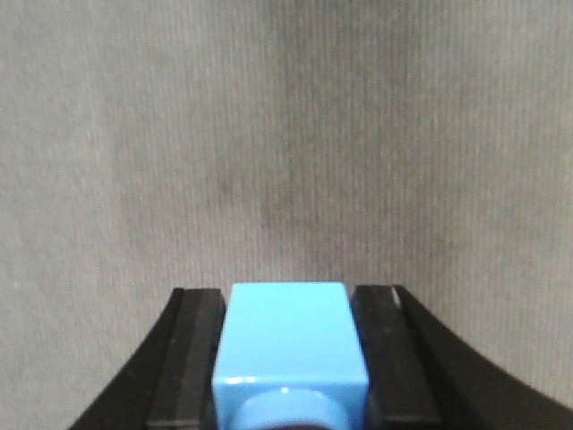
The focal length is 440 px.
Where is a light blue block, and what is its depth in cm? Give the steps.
Position in the image: (291, 367)
Edge pixels: (217, 356), (362, 356)
Size in pixels = 362 - 217 = 145 px
Physical size ≈ 2.6 cm
Distance = focal length × physical size / size in pixels = 440 × 2.6 / 145 = 7.9 cm
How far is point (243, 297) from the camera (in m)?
0.098
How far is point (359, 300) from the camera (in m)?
0.099
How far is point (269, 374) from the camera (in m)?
0.076
